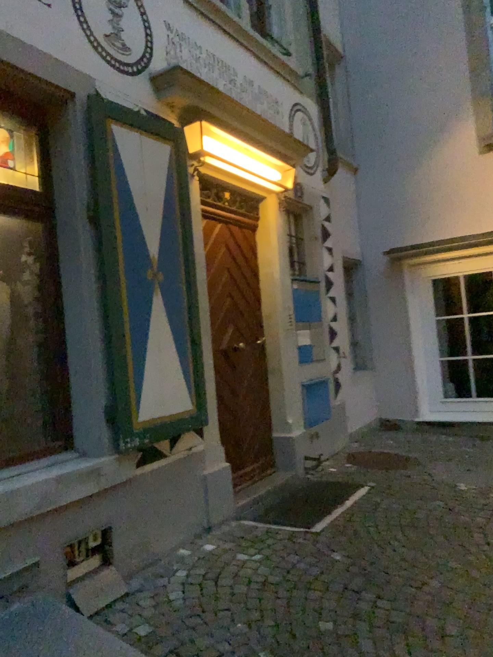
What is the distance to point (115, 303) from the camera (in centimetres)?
293

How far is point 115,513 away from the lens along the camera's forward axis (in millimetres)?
2875

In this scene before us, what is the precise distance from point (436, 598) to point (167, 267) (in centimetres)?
226

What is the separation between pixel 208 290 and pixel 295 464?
1744 millimetres

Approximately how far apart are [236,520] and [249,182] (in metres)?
2.60

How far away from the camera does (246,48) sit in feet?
15.3

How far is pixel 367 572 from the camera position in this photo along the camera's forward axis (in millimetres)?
2877

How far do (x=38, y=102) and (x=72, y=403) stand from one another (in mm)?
1599

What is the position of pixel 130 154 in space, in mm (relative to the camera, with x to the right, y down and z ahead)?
(-651, -953, 3109)

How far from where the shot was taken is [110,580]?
9.10 feet

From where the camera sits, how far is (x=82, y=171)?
2.90 metres

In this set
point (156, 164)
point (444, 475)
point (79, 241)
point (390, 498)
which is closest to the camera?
point (79, 241)

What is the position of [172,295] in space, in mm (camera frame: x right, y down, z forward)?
(-442, -158, 3293)

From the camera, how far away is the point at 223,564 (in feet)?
9.89

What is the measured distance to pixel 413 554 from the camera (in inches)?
121

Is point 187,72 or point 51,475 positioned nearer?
point 51,475

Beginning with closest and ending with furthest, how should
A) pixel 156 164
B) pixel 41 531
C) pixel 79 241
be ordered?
pixel 41 531 < pixel 79 241 < pixel 156 164

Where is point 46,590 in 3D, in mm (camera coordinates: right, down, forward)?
(-885, 1195, 2426)

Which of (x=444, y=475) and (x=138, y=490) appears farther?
(x=444, y=475)

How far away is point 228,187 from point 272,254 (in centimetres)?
74

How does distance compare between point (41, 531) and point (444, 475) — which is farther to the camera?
point (444, 475)

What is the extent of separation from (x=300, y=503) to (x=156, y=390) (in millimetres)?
1518

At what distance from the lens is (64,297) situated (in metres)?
2.96
